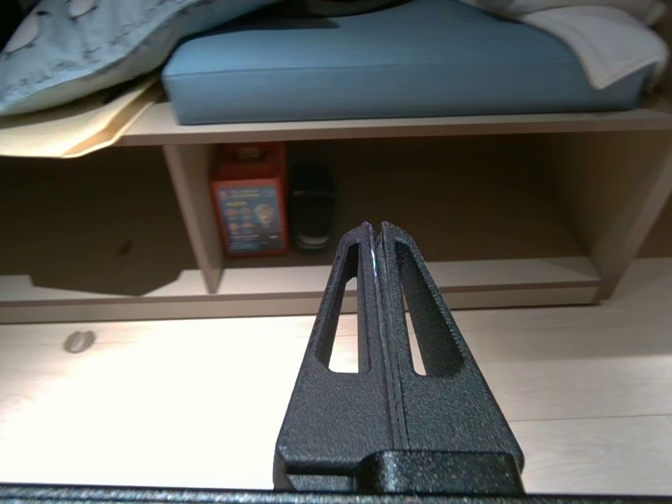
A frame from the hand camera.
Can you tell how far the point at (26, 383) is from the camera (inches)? About 34.0 in
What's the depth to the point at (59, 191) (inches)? About 45.8 in
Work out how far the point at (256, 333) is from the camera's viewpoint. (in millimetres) About 933 mm
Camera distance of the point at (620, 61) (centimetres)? About 63.7 cm
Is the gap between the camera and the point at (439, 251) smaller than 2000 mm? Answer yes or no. Yes
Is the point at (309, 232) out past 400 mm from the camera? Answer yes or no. Yes
